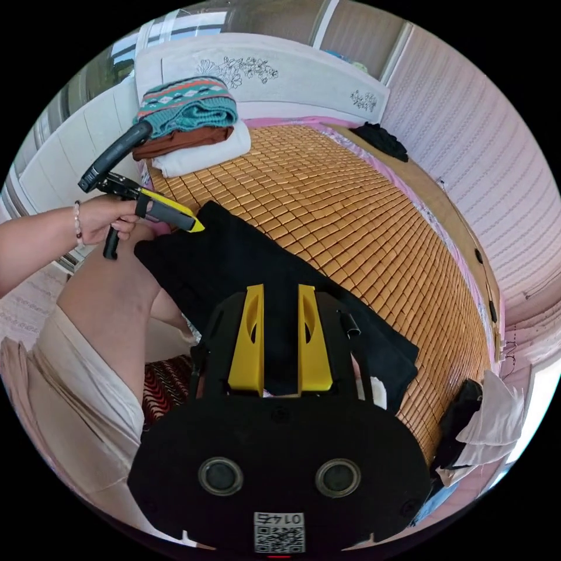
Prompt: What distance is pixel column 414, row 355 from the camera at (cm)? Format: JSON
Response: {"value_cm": 33.7}

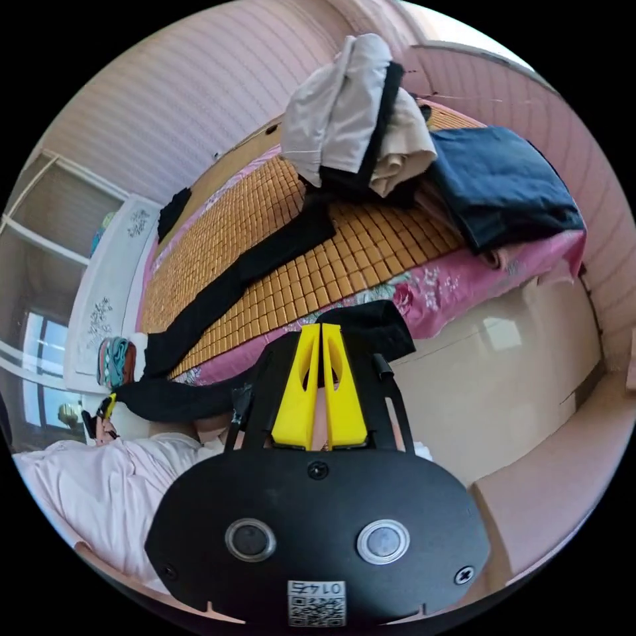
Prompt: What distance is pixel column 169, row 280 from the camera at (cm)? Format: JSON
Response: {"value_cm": 98.5}

